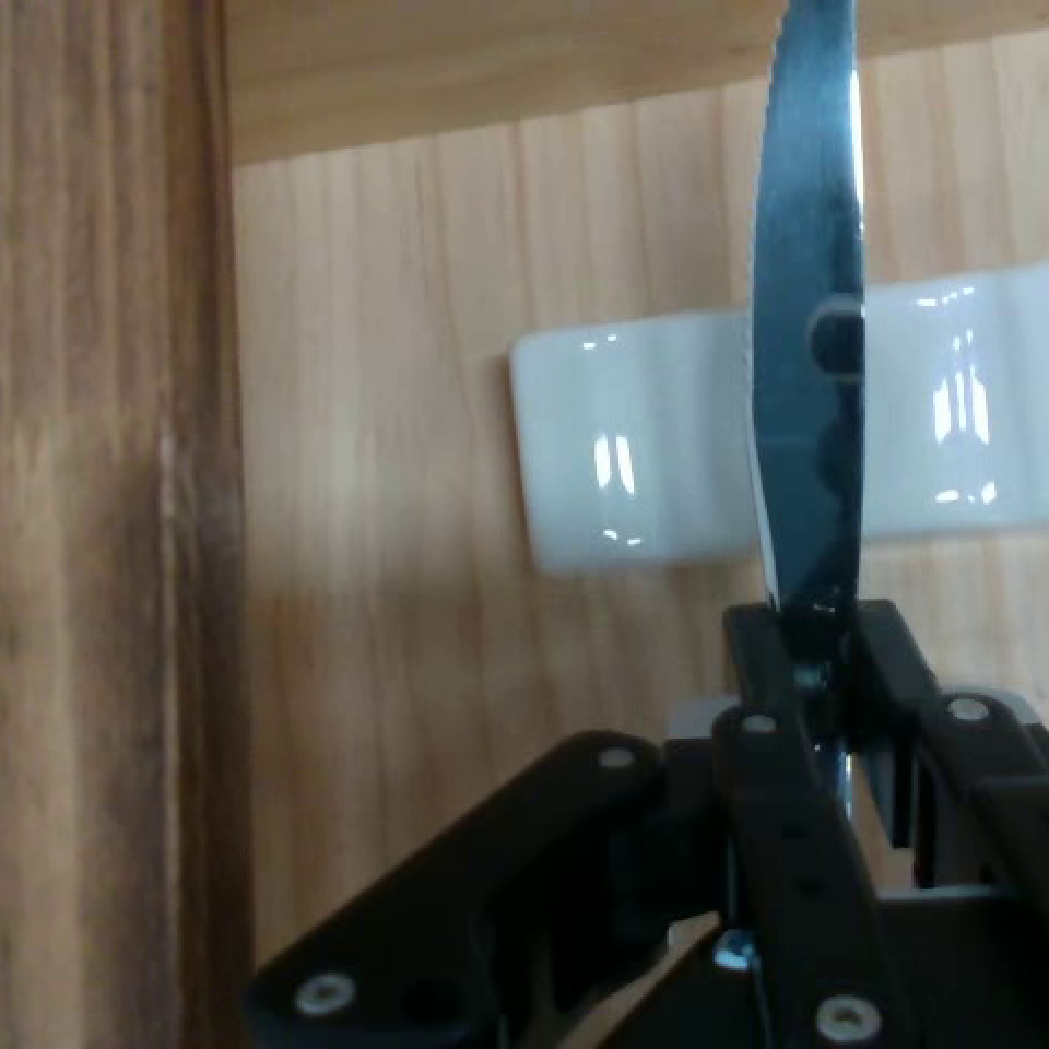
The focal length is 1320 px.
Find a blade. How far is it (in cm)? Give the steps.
Location: (809, 234)
Edge pixels: (752, 305), (862, 305)
Size in pixels = 862 - 752 = 110 px
Actual size: about 1.4 cm
Distance from the camera = focal length * actual size / size in pixels = 1320 * 1.4 / 110 = 16.8 cm
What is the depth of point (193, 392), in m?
0.15
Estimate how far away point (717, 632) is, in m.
0.24
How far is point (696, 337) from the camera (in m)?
0.23
